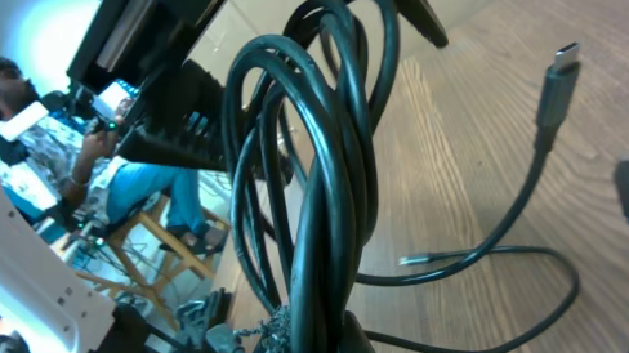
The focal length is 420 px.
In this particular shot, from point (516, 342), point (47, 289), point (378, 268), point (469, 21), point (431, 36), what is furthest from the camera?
point (469, 21)

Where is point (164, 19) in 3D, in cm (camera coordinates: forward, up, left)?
(16.4, 6.1, 5.8)

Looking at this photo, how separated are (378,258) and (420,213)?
7.1 cm

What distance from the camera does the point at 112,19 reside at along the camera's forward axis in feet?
0.456

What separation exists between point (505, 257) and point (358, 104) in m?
0.324

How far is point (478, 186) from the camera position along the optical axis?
0.443m

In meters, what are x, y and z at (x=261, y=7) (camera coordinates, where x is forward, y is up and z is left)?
(0.787, 0.318, 0.099)

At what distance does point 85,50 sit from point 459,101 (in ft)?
1.729

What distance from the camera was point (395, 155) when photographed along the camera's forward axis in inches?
23.40

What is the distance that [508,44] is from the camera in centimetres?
60.1

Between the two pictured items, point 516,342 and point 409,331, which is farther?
point 409,331

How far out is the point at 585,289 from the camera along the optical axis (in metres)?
0.298

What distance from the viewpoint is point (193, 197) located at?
215.3 centimetres

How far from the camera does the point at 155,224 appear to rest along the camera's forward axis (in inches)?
82.69

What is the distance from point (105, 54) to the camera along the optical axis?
0.493 feet

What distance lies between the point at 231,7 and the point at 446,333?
689 millimetres

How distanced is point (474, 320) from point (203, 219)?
2047mm

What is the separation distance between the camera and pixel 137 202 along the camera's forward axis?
6.795ft

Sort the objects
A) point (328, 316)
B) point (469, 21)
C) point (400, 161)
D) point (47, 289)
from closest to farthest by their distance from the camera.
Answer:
point (328, 316), point (47, 289), point (400, 161), point (469, 21)

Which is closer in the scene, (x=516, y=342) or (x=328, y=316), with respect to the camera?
(x=328, y=316)

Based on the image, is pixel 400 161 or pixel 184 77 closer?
pixel 184 77

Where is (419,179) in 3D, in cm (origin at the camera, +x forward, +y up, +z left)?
(51.7, -0.4, -13.1)

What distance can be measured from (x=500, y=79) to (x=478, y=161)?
0.155 metres
